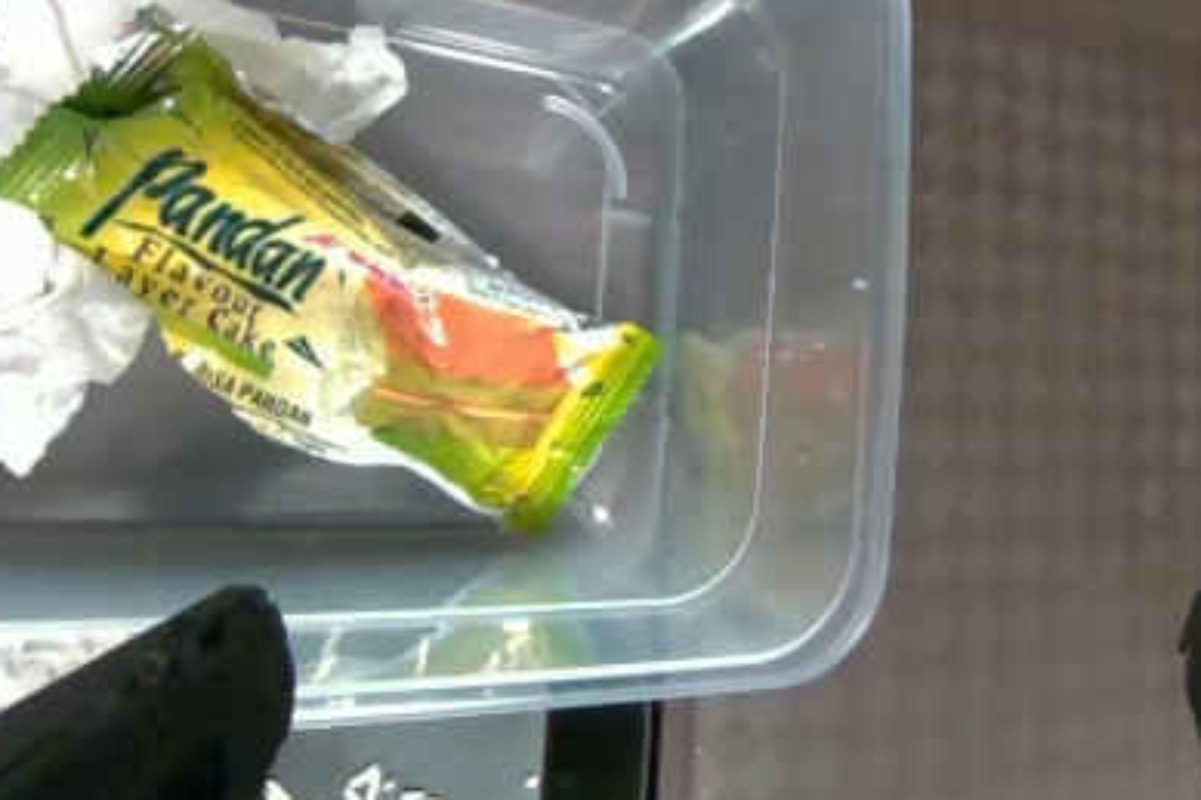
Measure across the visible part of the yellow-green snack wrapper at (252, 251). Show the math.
Real size ~ 12.6 cm
Edges: (45, 117), (584, 466)
Apparent size = sqrt((584 - 45)**2 + (466 - 117)**2) = 642 px
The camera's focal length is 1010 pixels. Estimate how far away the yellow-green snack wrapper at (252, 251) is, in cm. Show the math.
Distance from the camera = focal length * real size / apparent size = 1010 * 12.6 / 642 = 19.8 cm
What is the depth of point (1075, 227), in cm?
32.7
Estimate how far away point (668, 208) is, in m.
0.255
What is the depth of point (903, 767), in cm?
28.2
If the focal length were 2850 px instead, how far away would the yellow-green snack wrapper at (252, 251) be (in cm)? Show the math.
Distance from the camera = focal length * real size / apparent size = 2850 * 12.6 / 642 = 55.9 cm
